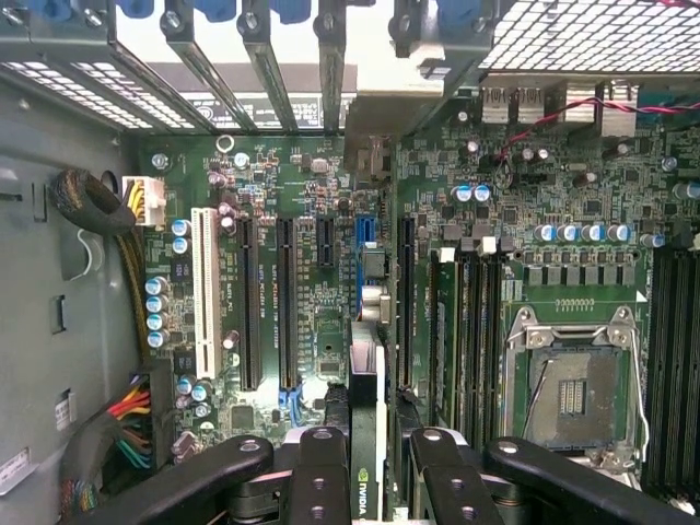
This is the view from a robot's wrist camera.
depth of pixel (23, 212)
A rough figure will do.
0.15 m from the camera.
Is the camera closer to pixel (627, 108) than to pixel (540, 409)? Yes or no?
Yes.
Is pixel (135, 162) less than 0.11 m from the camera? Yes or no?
No.
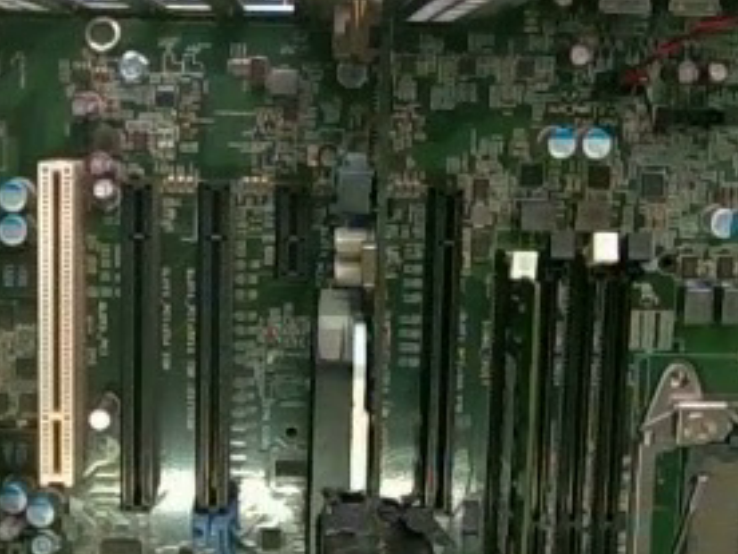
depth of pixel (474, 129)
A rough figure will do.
0.29 m from the camera.
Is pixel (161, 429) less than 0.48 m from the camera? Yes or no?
Yes.
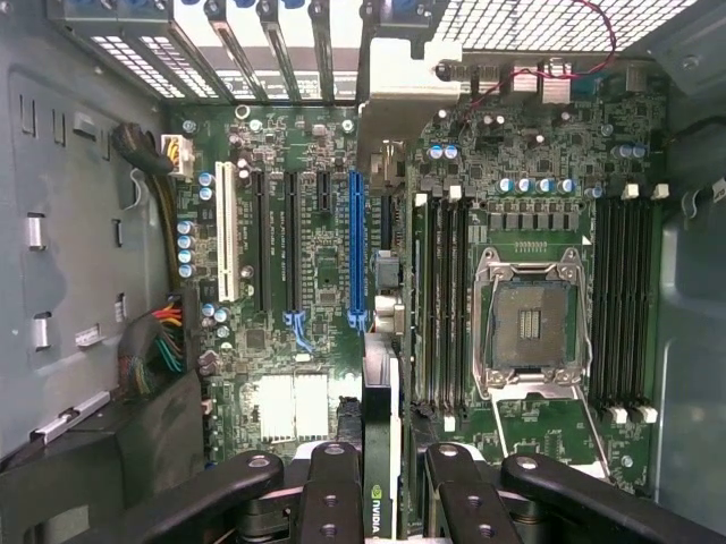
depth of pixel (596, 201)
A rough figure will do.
0.29 m from the camera.
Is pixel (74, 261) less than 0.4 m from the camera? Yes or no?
Yes.
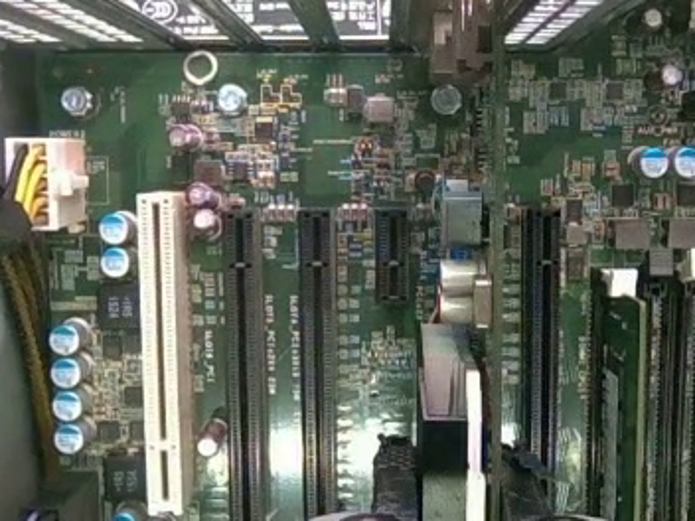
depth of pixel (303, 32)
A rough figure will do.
0.19 m from the camera.
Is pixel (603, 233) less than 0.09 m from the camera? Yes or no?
No.
